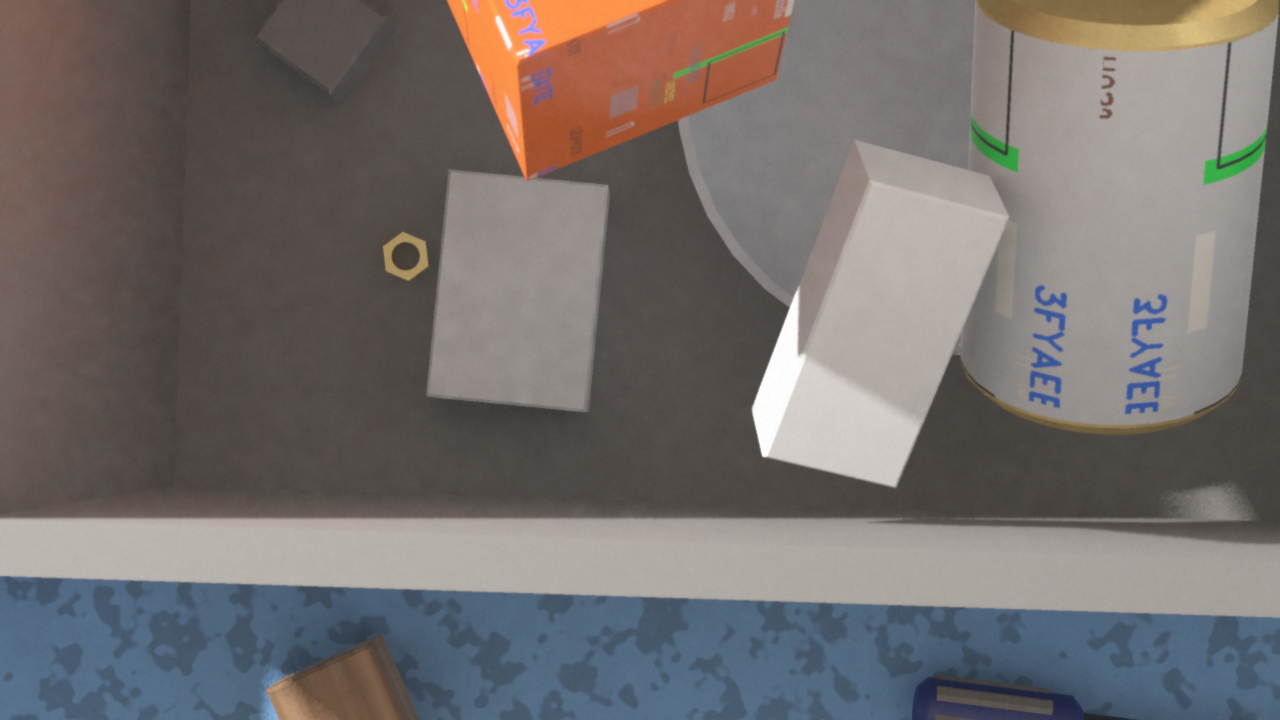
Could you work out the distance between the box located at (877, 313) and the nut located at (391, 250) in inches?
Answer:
about 7.4 inches
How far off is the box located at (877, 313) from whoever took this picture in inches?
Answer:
about 23.3 inches
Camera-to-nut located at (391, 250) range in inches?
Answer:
about 28.4 inches
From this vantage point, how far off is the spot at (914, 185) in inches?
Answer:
about 22.9 inches
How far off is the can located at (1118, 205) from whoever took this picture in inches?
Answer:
about 23.0 inches
